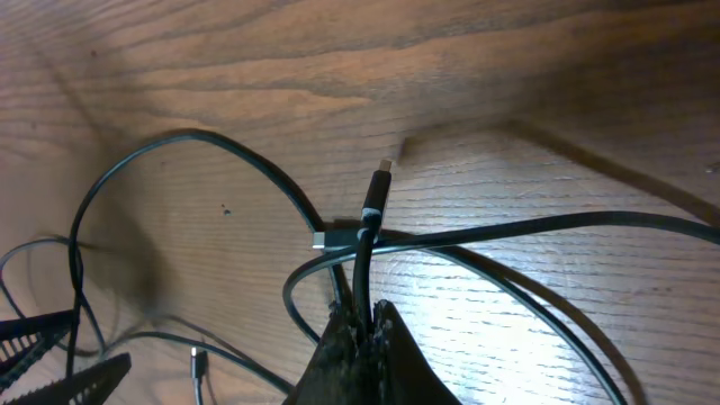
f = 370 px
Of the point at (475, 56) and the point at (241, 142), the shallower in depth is the point at (475, 56).
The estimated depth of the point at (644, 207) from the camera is 0.123 metres.
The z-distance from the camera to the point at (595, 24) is 0.119 metres.
